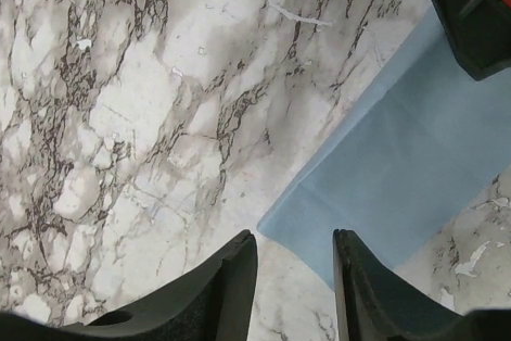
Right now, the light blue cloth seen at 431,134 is 0.080 m from the gripper tips.
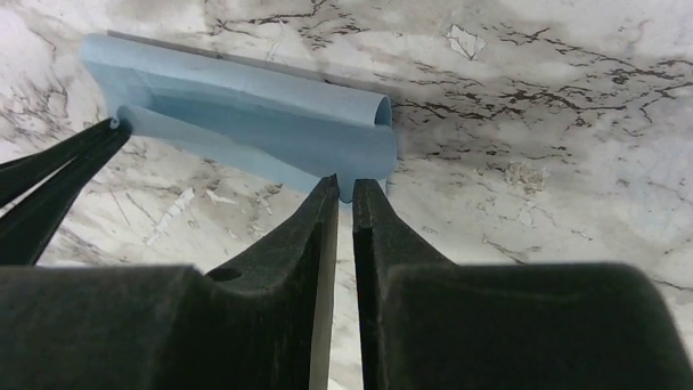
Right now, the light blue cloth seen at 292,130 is 0.040 m from the gripper tips.
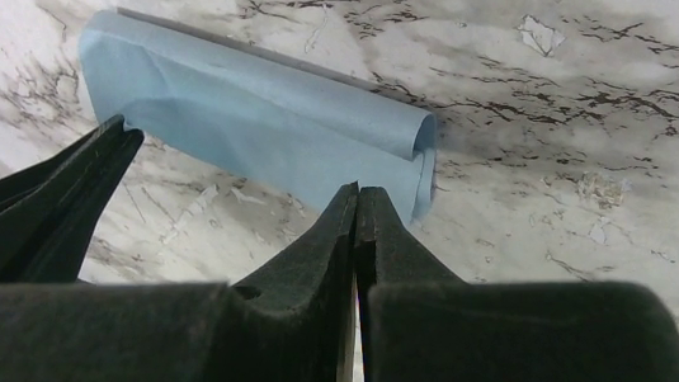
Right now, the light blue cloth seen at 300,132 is 0.043 m from the gripper tips.
